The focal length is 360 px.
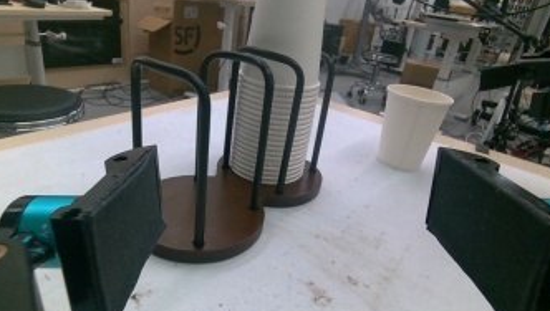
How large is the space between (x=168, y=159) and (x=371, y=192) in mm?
221

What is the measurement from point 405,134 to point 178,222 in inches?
11.30

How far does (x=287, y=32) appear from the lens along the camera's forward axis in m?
0.291

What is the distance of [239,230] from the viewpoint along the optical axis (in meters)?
0.270

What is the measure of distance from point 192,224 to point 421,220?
8.48 inches

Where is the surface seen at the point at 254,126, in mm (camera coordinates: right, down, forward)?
(-19, -26, 320)

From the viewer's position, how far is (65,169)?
0.335m

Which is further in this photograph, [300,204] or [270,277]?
[300,204]

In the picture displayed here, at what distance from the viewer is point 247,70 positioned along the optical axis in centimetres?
31.3

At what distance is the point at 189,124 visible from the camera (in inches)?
19.06

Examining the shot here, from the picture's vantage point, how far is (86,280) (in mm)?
67

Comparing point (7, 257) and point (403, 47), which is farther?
point (403, 47)

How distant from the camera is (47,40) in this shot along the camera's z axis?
234.0 centimetres

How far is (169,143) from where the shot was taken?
424 mm

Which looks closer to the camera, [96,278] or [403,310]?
[96,278]

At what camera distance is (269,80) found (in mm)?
259

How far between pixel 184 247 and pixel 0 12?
4.710 ft

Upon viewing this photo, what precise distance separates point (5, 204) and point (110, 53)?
109.99 inches

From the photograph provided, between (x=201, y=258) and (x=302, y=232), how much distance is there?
0.091 meters

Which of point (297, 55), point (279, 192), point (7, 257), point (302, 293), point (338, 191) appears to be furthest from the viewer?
point (338, 191)

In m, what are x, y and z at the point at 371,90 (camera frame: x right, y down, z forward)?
(0.947, -0.640, 3.572)

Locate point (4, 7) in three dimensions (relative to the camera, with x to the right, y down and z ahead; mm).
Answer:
(-989, -541, 1283)

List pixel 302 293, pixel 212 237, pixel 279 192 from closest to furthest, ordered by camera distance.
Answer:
pixel 302 293, pixel 212 237, pixel 279 192
